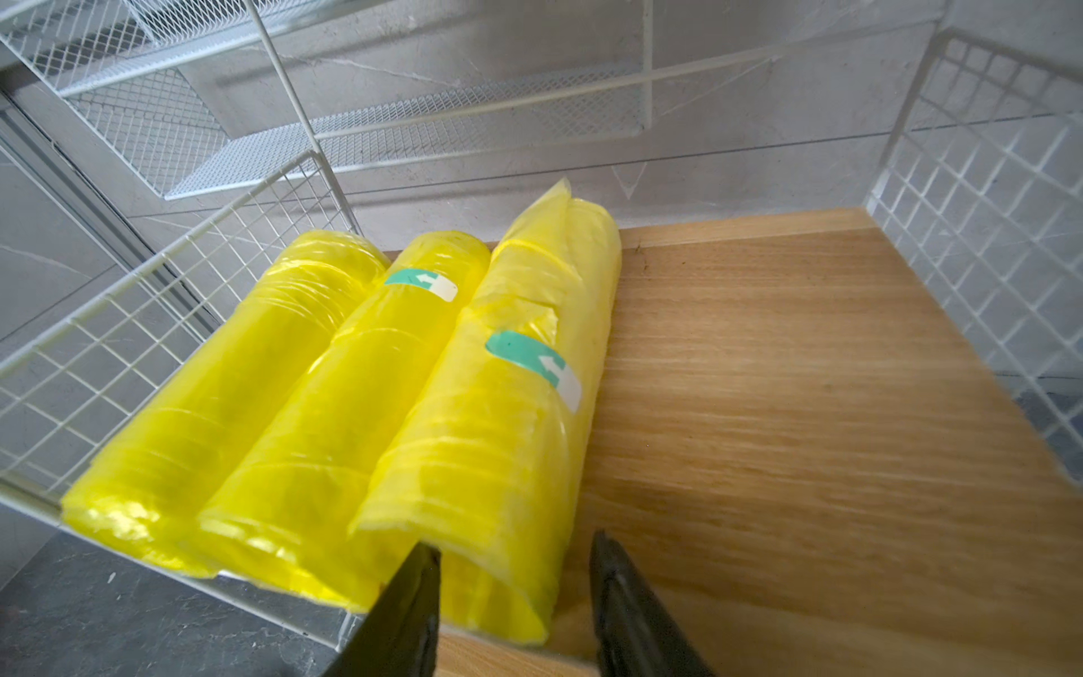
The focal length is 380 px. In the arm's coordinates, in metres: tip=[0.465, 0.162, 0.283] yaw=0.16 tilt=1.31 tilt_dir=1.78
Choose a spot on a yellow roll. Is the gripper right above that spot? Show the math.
Yellow roll: at (498, 381)
Spot straight below the gripper: (523, 555)
Error right in the picture ~ 0.000 m
Error up in the picture ~ 0.024 m
Picture right, in the arm's axes = (cos(yaw), sin(yaw)) = (cos(0.16), sin(0.16)) = (0.987, 0.159)
Picture up, in the arm's axes = (-sin(yaw), cos(yaw)) = (-0.159, 0.987)
Move = error right * picture right + error up * picture up = 0.000 * (0.987, 0.159) + 0.024 * (-0.159, 0.987) = (-0.004, 0.024) m
Target = tip + move = (0.465, 0.162) + (-0.004, 0.024) = (0.461, 0.186) m
Distance to move = sqrt((-0.004)**2 + 0.024**2) = 0.024 m
Lined up (within 0.02 m)? 0.024 >= 0.02, so no
